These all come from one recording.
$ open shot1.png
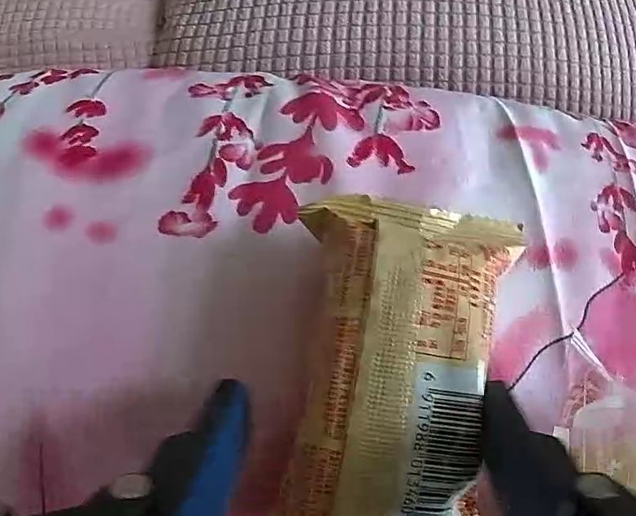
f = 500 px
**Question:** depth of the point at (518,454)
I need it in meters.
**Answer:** 0.087 m

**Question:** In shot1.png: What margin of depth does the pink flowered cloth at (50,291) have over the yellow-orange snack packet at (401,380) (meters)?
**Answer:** 0.033 m

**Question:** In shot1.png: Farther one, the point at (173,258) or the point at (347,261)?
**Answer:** The point at (173,258)

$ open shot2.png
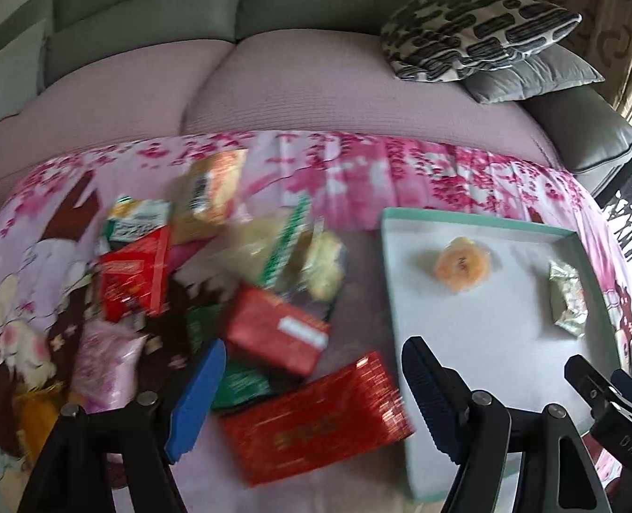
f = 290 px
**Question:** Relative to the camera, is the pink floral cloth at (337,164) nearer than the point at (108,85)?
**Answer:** Yep

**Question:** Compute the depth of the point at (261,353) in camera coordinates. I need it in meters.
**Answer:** 0.160 m

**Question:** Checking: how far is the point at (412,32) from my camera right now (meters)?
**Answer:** 0.418 m

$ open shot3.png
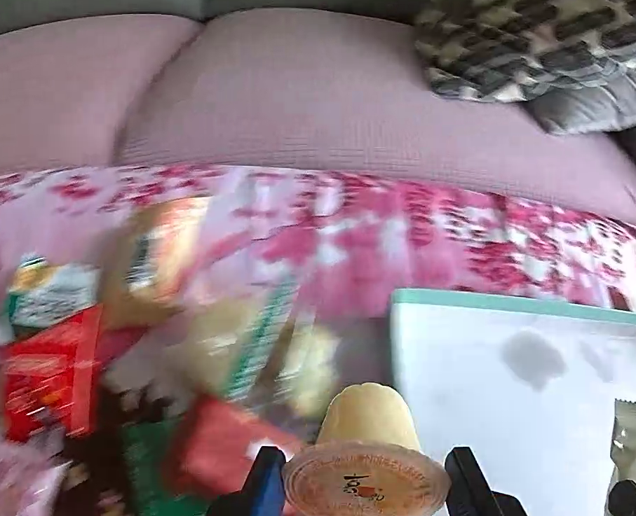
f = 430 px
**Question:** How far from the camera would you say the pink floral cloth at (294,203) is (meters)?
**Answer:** 0.356 m

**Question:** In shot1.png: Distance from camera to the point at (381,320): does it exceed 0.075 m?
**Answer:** Yep

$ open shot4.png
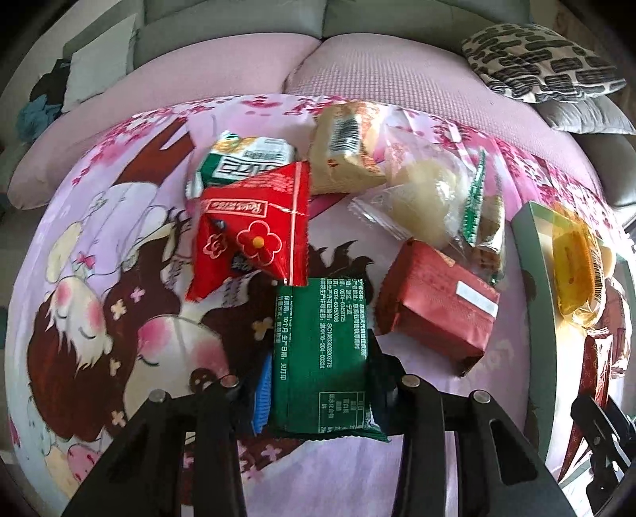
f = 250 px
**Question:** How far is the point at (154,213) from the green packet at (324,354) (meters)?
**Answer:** 0.161 m

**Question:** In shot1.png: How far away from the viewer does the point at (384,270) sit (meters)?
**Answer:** 0.118 m

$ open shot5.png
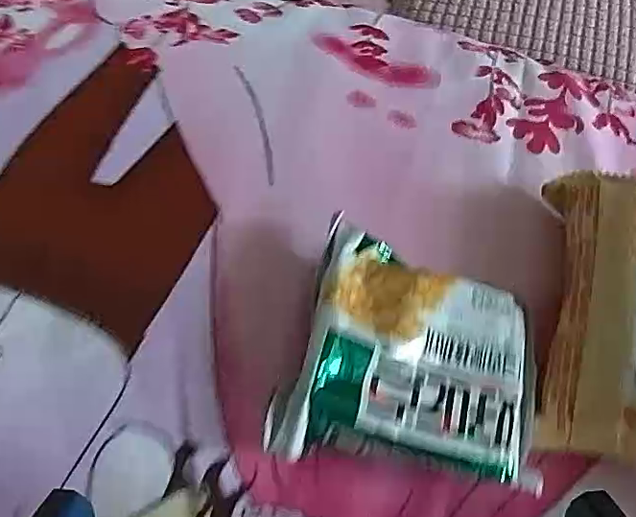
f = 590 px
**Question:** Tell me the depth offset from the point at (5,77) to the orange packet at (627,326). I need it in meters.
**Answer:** -0.066 m

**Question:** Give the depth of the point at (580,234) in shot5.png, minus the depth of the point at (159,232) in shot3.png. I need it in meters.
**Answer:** -0.086 m

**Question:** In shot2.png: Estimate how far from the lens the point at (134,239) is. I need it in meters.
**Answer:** 0.211 m

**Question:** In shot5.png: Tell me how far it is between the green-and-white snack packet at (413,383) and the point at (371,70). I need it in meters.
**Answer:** 0.137 m

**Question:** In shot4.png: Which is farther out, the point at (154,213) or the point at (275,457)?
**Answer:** The point at (154,213)

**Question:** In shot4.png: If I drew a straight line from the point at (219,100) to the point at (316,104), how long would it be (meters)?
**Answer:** 0.129 m

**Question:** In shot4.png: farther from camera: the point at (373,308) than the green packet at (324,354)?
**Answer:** Yep

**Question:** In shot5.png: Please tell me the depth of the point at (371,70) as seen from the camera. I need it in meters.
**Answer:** 0.228 m

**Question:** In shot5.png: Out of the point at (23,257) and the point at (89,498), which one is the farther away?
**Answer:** The point at (23,257)

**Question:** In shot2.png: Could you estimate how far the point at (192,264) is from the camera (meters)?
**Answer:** 0.233 m

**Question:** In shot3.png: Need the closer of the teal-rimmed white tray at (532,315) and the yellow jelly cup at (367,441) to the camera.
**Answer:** The yellow jelly cup

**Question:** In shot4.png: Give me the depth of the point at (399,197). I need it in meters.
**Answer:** 0.125 m

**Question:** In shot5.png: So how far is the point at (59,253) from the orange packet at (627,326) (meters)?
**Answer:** 0.167 m

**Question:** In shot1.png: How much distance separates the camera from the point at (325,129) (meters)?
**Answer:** 0.174 m

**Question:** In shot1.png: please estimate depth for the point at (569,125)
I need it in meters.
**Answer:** 0.196 m

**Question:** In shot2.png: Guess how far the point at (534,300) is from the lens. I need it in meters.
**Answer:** 0.237 m

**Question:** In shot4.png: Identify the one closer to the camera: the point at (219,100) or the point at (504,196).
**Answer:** The point at (504,196)

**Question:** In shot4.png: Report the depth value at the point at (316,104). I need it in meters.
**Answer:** 0.223 m

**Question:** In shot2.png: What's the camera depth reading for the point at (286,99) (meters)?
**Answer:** 0.386 m

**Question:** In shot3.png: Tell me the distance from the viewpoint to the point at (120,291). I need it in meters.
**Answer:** 0.239 m

